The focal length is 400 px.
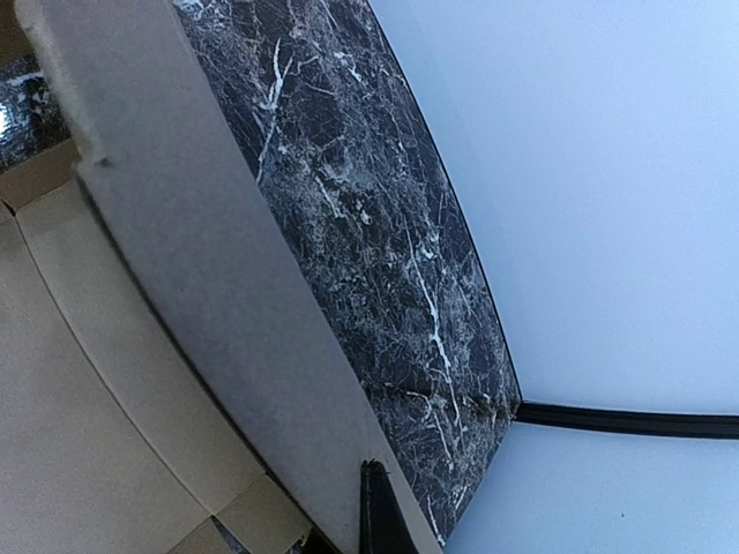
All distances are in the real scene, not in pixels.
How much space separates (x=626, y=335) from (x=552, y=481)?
27.3 centimetres

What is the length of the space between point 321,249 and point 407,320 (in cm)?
13.5

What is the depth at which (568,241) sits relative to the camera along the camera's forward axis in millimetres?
475

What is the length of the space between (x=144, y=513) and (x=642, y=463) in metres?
0.685

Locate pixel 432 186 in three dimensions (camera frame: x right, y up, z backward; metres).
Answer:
(0.091, 0.113, -0.473)

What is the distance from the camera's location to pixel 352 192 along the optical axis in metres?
0.375

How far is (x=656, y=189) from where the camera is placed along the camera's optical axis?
365 mm

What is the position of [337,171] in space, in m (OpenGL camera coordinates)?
(-0.020, 0.100, -0.362)

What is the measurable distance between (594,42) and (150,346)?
49.8 centimetres

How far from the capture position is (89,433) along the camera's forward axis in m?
0.195

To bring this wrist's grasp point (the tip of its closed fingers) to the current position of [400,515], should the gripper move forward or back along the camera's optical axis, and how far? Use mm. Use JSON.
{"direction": "back", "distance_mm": 26}

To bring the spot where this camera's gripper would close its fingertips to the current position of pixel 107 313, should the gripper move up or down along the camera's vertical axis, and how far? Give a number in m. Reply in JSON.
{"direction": "up", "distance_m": 0.030}

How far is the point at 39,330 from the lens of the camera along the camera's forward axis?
18.1 cm

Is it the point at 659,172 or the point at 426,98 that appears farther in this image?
the point at 426,98

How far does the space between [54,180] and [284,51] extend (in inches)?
9.22

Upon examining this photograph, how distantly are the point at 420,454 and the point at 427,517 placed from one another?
0.337ft

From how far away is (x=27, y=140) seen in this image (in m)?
0.176

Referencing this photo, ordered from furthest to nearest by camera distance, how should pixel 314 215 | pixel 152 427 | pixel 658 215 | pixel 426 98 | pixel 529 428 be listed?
1. pixel 529 428
2. pixel 426 98
3. pixel 658 215
4. pixel 314 215
5. pixel 152 427

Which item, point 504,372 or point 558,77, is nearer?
point 558,77

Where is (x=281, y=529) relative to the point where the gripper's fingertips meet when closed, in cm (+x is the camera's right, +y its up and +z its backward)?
(-5.8, -13.6, -15.8)

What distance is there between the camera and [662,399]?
1.632ft

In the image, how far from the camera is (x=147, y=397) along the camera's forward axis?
0.226 meters

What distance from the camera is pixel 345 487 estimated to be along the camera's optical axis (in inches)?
3.05

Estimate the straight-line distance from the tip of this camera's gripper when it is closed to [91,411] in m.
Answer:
0.200

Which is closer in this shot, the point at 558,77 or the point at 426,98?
the point at 558,77

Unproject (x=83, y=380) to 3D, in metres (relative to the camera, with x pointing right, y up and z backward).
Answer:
(-0.170, -0.063, -0.198)

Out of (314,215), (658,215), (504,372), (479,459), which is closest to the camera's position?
(314,215)
